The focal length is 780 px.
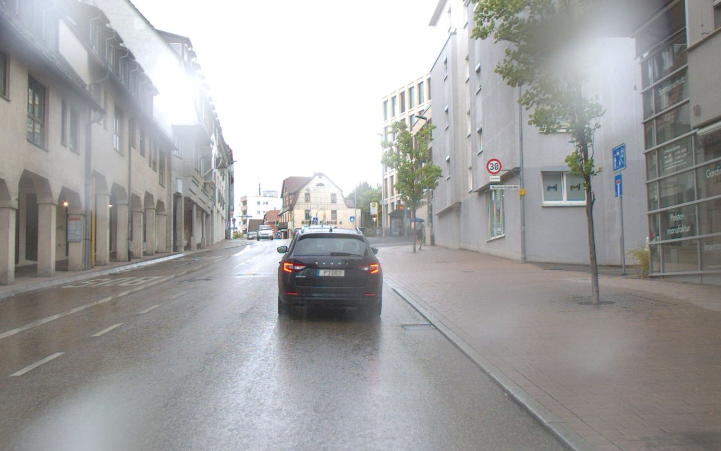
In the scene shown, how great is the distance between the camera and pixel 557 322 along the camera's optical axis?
38.2ft

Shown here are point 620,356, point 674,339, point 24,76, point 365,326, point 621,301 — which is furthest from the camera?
point 24,76

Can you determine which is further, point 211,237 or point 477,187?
point 211,237

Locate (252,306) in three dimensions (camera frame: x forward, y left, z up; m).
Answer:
(14.80, 2.07, -1.47)

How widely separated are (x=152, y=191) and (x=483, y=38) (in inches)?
1190

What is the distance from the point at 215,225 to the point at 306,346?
184ft

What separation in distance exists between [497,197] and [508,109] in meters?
5.21

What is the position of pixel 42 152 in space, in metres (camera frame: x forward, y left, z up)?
(23.72, 9.80, 2.16)

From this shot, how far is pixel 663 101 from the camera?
1865cm

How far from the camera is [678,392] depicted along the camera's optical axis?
6.99 metres

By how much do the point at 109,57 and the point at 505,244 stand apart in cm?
1947

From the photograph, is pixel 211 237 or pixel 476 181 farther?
pixel 211 237

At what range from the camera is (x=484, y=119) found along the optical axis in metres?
35.3

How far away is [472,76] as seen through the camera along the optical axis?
37.4m

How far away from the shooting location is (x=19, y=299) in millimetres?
18822

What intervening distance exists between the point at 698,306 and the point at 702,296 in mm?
1544

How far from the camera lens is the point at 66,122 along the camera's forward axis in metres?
26.4

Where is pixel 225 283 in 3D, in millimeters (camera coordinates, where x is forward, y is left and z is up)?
(21421, 3759, -1545)

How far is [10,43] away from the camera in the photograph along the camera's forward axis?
21.1 meters

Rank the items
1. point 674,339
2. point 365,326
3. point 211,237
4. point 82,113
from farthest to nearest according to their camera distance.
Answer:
point 211,237, point 82,113, point 365,326, point 674,339

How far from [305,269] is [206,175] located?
1719 inches

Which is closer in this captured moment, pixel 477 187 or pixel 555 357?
pixel 555 357

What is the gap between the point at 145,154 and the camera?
131 feet
